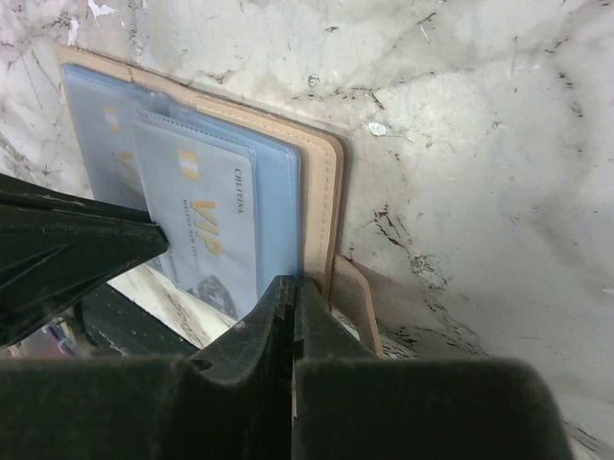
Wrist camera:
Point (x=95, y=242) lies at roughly 165 mm from the camera.
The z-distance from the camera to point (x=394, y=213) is 117 mm.
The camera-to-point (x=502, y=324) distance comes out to 110 mm.
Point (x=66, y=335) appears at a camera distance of 430 mm.
